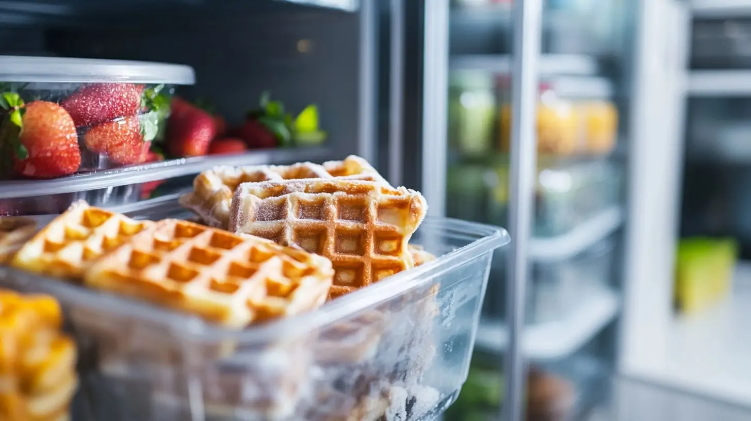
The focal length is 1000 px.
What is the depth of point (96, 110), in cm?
49.7
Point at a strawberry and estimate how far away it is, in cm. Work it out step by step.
Location: (103, 102)
Edges: (63, 108), (142, 94)
Span in the image = √((142 - 63)² + (108 - 94)²) = 80 px
True span ≈ 4.0 cm
Depth = focal length · true span / span in the image = 1000 · 4.0 / 80 = 50.0 cm
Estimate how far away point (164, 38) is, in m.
0.666
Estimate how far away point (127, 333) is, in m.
0.400
